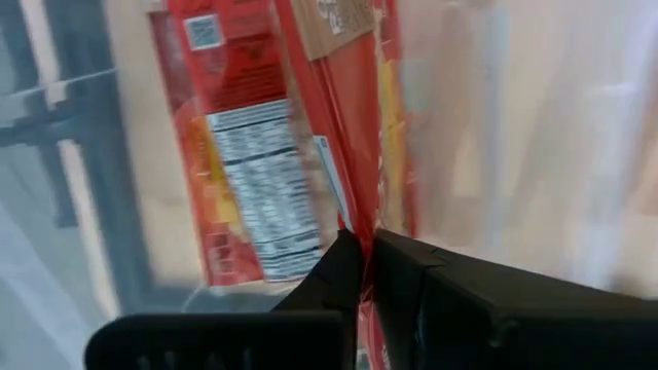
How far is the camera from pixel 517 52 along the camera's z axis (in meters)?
0.188

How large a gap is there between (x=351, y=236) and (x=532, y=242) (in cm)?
19.1

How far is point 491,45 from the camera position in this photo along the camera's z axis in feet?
0.617

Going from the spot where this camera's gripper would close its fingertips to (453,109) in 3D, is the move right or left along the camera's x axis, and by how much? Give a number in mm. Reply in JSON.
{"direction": "right", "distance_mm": 65}

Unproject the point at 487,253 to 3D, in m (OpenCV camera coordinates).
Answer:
(0.112, 0.046, 0.237)

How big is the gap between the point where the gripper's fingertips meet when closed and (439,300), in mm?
47

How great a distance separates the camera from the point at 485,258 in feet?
0.778

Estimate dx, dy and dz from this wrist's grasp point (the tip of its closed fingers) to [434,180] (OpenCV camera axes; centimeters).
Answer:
(5.8, -2.5, 11.1)

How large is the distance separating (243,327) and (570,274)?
275 millimetres

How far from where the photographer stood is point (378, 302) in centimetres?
9.0

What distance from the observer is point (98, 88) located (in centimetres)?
21.3

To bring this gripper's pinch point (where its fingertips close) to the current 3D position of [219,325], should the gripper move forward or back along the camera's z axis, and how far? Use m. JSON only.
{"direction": "back", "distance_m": 0.075}

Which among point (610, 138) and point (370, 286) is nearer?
point (370, 286)

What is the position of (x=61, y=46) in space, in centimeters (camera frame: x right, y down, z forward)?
(-16.9, -8.9, 20.6)

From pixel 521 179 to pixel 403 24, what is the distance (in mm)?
123

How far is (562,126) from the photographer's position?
0.656 feet

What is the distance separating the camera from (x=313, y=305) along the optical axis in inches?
2.37

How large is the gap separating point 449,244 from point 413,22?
0.147 m

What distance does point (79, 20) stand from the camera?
0.652 ft

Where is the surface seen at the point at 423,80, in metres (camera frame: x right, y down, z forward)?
(0.055, -0.065, 0.198)

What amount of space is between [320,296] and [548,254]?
23.2 cm

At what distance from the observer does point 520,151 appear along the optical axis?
0.208m

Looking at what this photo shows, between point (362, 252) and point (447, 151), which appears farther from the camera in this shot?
point (447, 151)

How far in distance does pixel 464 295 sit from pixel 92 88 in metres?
0.251
